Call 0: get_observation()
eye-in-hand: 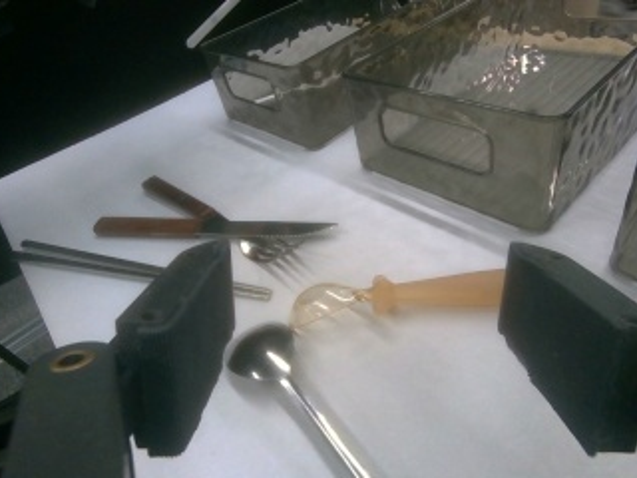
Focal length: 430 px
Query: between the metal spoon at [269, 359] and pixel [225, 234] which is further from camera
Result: Pixel [225, 234]
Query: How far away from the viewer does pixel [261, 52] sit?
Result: Roughly 47.3cm
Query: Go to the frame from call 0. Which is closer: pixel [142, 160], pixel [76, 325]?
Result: Pixel [76, 325]
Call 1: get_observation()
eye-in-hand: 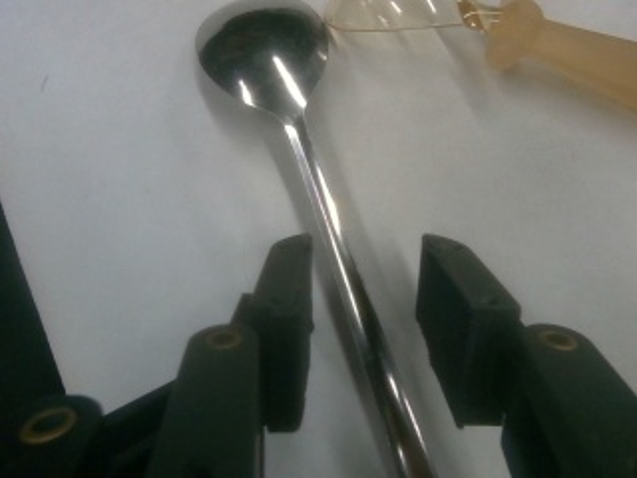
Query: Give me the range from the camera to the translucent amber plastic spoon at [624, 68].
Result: Roughly 11.6cm
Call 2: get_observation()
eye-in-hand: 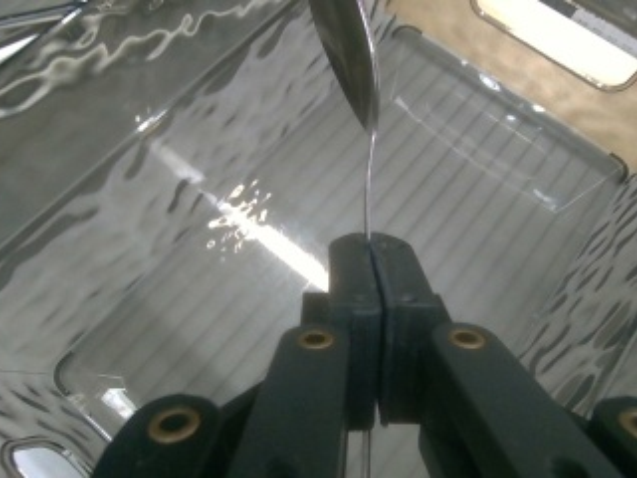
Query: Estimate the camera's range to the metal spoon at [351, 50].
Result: Roughly 9.9cm
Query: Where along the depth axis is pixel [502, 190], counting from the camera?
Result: Roughly 21.4cm
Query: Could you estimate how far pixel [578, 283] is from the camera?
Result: Roughly 17.8cm
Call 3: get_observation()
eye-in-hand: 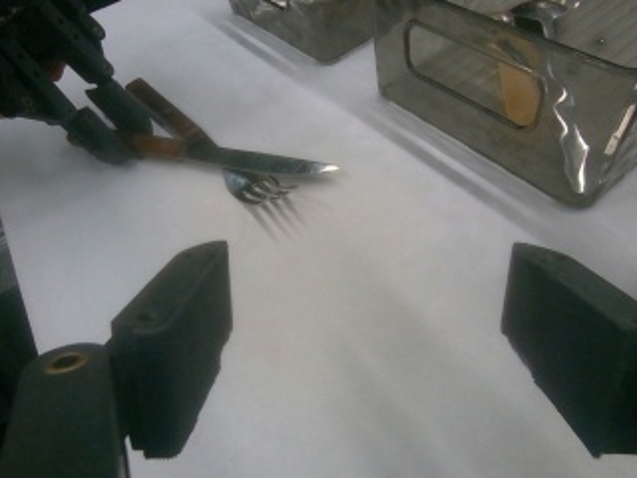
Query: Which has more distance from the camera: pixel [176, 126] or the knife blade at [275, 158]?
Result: Pixel [176, 126]
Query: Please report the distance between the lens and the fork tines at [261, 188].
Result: Roughly 25.1cm
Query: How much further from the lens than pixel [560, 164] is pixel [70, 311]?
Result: Roughly 3.1cm
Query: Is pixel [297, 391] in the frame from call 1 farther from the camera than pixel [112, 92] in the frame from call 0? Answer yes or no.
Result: No
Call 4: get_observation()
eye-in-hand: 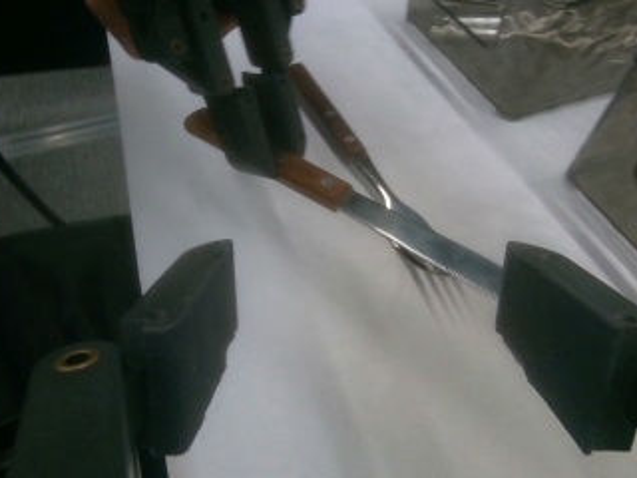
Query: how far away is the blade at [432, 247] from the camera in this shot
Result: Roughly 16.4cm
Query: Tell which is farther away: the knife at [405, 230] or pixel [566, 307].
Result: The knife at [405, 230]
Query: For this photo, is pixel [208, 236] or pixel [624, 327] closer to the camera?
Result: Pixel [624, 327]
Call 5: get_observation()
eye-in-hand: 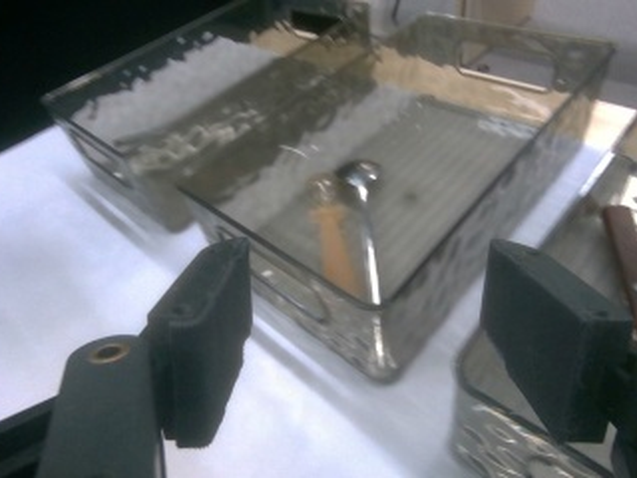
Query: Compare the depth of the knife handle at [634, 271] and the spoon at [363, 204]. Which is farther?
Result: The spoon
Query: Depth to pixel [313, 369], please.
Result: Roughly 24.2cm
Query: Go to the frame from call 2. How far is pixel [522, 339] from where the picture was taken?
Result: Roughly 18.8cm
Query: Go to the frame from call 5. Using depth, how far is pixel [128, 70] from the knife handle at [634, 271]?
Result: Roughly 42.4cm
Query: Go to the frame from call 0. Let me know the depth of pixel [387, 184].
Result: Roughly 32.1cm
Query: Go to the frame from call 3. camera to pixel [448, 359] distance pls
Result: Roughly 17.6cm
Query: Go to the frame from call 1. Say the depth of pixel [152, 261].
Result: Roughly 12.1cm
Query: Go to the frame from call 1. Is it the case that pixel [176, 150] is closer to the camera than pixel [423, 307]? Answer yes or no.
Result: No
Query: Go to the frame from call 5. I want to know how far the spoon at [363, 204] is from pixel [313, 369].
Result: Roughly 13.1cm
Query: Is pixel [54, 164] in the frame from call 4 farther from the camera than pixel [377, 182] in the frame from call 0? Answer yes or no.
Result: Yes
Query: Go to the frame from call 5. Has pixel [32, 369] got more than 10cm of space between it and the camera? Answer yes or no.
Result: Yes
